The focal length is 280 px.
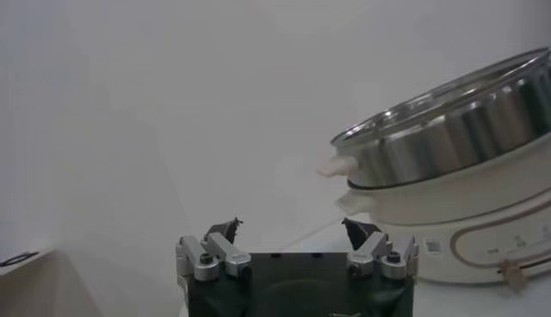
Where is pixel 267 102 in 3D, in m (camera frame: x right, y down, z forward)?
(-0.023, -0.140, 0.694)

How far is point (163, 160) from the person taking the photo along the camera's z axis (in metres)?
0.68

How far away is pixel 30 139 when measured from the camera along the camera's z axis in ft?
2.10

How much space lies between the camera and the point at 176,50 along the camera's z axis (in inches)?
25.86

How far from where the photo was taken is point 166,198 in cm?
68.6

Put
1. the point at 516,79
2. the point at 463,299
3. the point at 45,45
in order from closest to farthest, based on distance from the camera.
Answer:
the point at 516,79 < the point at 463,299 < the point at 45,45

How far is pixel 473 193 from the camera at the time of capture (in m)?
0.29

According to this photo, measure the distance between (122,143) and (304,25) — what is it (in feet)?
1.70

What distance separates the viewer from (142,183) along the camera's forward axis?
0.68 meters

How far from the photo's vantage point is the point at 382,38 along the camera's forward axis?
71.7cm

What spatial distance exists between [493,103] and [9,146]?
0.89m

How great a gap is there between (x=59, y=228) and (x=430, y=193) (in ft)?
2.56

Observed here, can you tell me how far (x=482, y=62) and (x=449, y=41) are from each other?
0.11 metres

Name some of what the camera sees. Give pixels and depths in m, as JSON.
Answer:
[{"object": "steamer", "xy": [456, 146], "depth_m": 0.289}]

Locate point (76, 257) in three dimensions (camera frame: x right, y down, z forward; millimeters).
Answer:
(-483, 234, 675)

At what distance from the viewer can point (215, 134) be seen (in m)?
0.69

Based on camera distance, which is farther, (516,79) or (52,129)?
(52,129)

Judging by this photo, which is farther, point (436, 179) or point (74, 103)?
point (74, 103)
